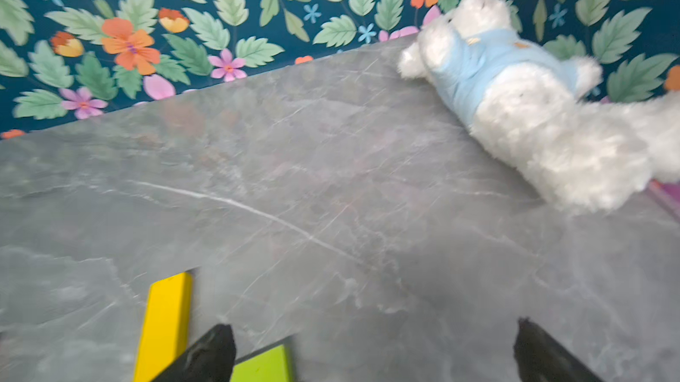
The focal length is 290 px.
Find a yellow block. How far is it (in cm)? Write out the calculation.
Location: (162, 345)
Edges: (142, 331), (186, 339)
Size in pixels = √((186 - 142)² + (339 - 331)²) = 45 px
Actual size ≈ 3.8 cm
Distance = focal length × actual size / size in pixels = 290 × 3.8 / 45 = 24.5 cm
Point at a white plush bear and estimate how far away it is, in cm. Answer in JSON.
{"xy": [590, 151], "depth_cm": 18.4}
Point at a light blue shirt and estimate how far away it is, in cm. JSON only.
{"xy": [495, 49], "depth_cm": 25.3}
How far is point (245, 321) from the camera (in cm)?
24.6
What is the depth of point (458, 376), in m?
0.206
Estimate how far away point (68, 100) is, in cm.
47.1
